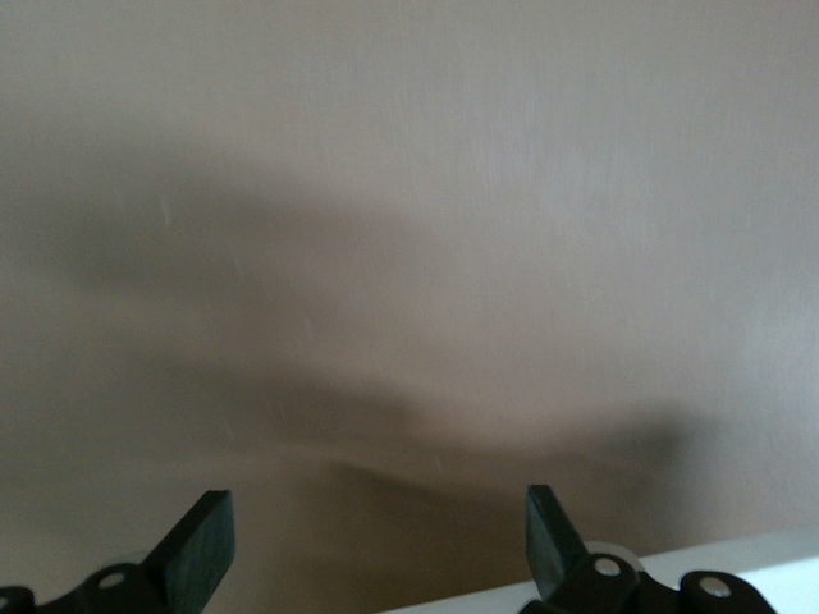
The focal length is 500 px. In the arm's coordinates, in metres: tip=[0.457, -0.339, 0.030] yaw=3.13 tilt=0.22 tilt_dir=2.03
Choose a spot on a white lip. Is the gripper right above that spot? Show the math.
White lip: pixel (750, 557)
Spot straight below the gripper: (378, 436)
Offset right in the picture ≈ 0.145 m
Offset up in the picture ≈ -0.044 m
Picture right, in the arm's axes = (cos(yaw), sin(yaw)) = (cos(3.13), sin(3.13)) = (-1.000, 0.012)
Picture up, in the arm's axes = (-sin(yaw), cos(yaw)) = (-0.012, -1.000)
Move = offset right · picture right + offset up · picture up = 0.145 · (-1.000, 0.012) + (-0.044) · (-0.012, -1.000) = (-0.144, 0.046) m
Target = tip + move = (0.457, -0.339) + (-0.144, 0.046) = (0.313, -0.293) m
Distance to move = √((-0.144)² + 0.046²) = 0.151 m
Lined up (within 0.02 m)? 0.151 ≥ 0.02, so no
